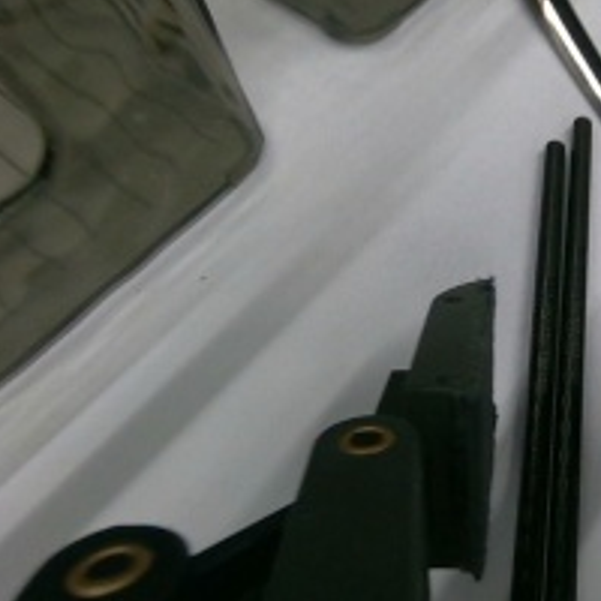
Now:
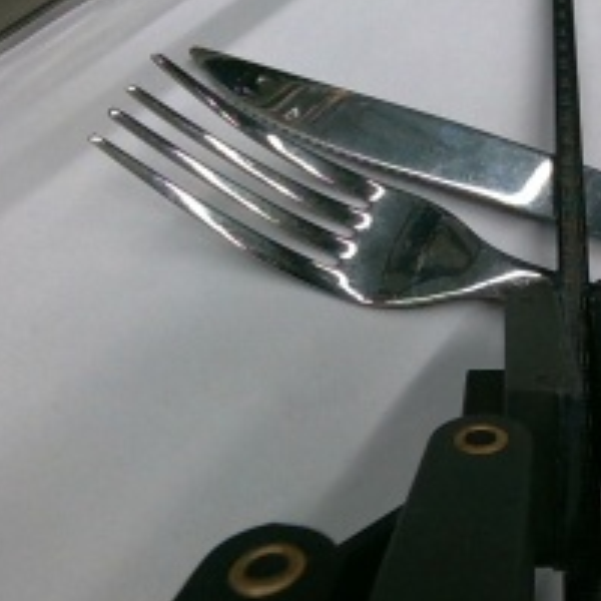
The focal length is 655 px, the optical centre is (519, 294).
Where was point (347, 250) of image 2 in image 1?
out of view
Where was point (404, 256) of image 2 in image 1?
out of view
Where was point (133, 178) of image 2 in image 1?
out of view
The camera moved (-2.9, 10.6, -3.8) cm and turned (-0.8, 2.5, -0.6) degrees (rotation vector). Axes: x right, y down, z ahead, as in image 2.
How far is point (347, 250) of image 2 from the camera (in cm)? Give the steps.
Same point in image 1: out of view, so can't triangulate
Depth ≈ 12.0 cm
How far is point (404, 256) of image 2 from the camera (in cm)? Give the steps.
Same point in image 1: out of view, so can't triangulate
Depth ≈ 12.0 cm
